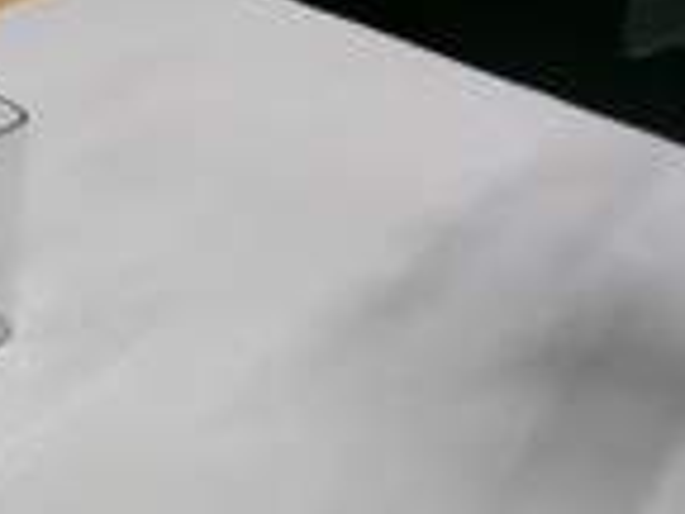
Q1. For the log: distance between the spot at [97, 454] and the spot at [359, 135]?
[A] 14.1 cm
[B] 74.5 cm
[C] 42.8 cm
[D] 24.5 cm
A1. D

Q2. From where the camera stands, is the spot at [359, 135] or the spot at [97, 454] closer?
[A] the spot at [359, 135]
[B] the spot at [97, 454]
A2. B

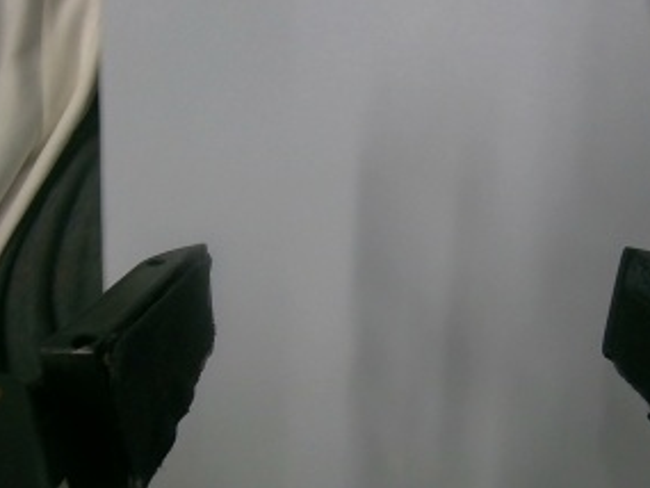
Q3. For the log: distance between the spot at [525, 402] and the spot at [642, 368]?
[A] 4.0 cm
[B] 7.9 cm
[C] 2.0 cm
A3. B

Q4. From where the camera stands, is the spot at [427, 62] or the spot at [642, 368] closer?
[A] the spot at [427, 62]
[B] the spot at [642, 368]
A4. B

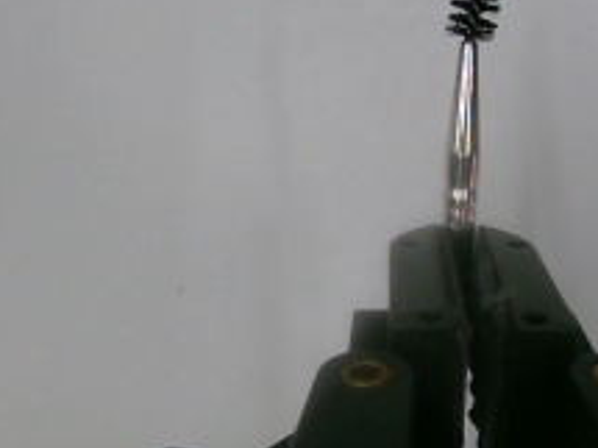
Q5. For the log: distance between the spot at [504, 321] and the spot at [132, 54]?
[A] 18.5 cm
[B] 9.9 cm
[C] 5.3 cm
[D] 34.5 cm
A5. A

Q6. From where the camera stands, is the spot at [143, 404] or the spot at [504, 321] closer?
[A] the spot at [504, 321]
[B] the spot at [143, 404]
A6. A

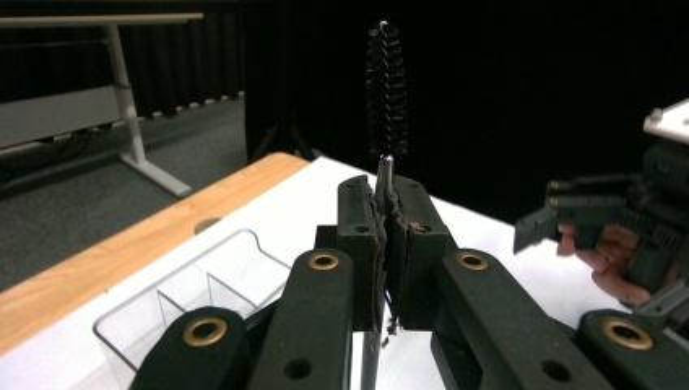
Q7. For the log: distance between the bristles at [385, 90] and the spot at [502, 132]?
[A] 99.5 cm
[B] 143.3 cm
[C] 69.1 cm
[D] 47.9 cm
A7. A

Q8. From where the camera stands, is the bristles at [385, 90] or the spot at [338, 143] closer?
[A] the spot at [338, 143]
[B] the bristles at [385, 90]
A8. B

